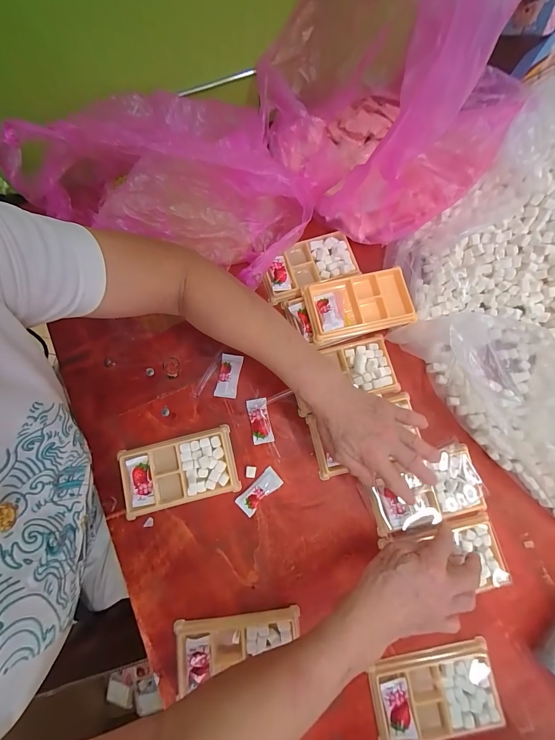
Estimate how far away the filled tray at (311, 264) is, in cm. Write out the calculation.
Edges: (264, 283), (351, 250)
Physical size ~ 13.4 cm
Size in pixels = sqrt((351 - 264)**2 + (283 - 250)**2) = 93 px
Focal length ~ 320 px
Distance from the camera = focal length * physical size / size in pixels = 320 * 13.4 / 93 = 46.1 cm
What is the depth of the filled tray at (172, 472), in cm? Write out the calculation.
Edges: (122, 487), (234, 458)
Physical size ~ 14.2 cm
Size in pixels = sqrt((234 - 122)**2 + (487 - 458)**2) = 116 px
Distance from the camera = focal length * physical size / size in pixels = 320 * 14.2 / 116 = 39.2 cm
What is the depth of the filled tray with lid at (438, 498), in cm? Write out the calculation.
Edges: (373, 511), (481, 480)
Physical size ~ 13.8 cm
Size in pixels = sqrt((481 - 373)**2 + (511 - 480)**2) = 112 px
Distance from the camera = focal length * physical size / size in pixels = 320 * 13.8 / 112 = 39.4 cm
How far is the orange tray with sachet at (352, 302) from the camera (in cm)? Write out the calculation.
Edges: (308, 317), (408, 292)
Physical size ~ 13.7 cm
Size in pixels = sqrt((408 - 308)**2 + (317 - 292)**2) = 103 px
Distance from the camera = focal length * physical size / size in pixels = 320 * 13.7 / 103 = 42.6 cm
